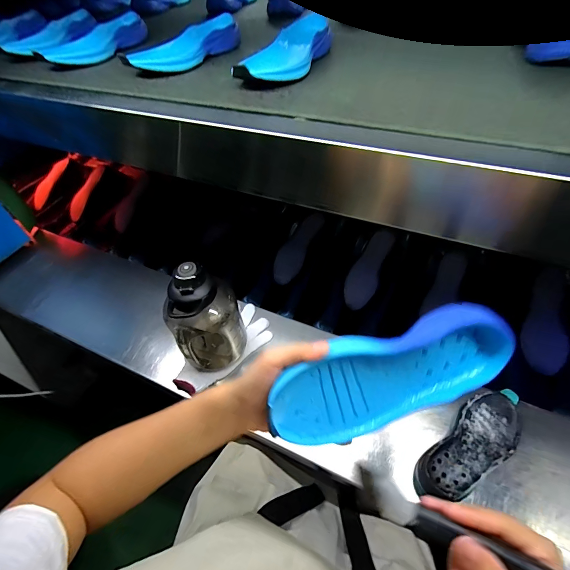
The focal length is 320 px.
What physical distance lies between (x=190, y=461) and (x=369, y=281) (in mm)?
572

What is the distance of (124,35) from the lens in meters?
0.69

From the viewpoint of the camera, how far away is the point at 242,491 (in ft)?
1.59

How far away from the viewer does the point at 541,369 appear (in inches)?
25.23

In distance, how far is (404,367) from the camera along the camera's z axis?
12.29 inches

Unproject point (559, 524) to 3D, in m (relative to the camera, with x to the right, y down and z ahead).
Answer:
(0.393, 0.343, 0.463)

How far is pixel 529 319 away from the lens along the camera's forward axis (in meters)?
0.69

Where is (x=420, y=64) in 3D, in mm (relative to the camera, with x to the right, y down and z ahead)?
(204, -331, 485)

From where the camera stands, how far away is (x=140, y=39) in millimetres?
714

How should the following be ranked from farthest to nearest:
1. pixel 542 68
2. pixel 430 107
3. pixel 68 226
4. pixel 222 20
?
pixel 68 226, pixel 222 20, pixel 542 68, pixel 430 107

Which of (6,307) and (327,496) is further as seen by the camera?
(6,307)

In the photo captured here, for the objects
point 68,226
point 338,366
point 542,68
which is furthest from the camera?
point 68,226

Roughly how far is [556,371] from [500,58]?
1.871 ft

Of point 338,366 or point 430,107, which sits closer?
point 338,366

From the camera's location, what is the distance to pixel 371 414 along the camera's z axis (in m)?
0.31

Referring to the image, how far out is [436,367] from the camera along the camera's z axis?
0.31 m

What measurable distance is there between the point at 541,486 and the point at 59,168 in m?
1.61

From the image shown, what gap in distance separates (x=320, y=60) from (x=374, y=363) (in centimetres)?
49.9

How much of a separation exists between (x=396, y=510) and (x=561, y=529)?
0.41 meters

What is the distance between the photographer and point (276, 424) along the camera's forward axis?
0.28 m

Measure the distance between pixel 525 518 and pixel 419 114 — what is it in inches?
22.83

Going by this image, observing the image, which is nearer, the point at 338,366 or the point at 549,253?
the point at 338,366

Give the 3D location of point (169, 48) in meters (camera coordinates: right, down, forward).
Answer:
(-0.207, -0.425, 0.582)
